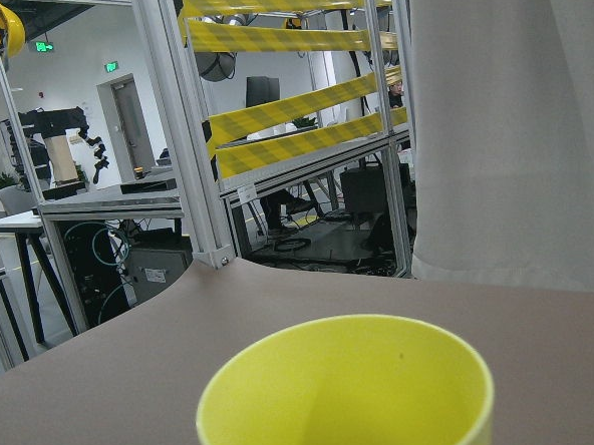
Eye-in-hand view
**Question:** How far from the surface at (325, 47) is the surface at (542, 310) (centimetres)?
**Answer:** roughly 172.4 cm

**Question:** How far from the surface at (361, 46) is the surface at (518, 389) (centimetres)?
**Answer:** roughly 205.6 cm

**Question:** How far from the surface at (192, 18) is the surface at (118, 318) (centimetres)?
**Answer:** roughly 110.9 cm

**Question:** What's the distance from my viewpoint to the surface at (518, 389) (centimetres)?
**Answer:** roughly 25.3 cm

**Question:** Where along the depth axis is the surface at (361, 46), counting from the camera (centimetres)?
**Answer:** roughly 210.1 cm

**Question:** camera to the surface at (325, 47) longer than camera to the surface at (539, 75)? Write 1 for yes and 0 for no.
**Answer:** 1

**Question:** what is distance of the surface at (118, 318) to the camera
(Unit: centimetres)
**Answer:** roughly 48.1 cm

**Question:** Estimate how far from the lens the surface at (192, 18) is. (Unit: centimetres)
**Answer:** roughly 134.2 cm

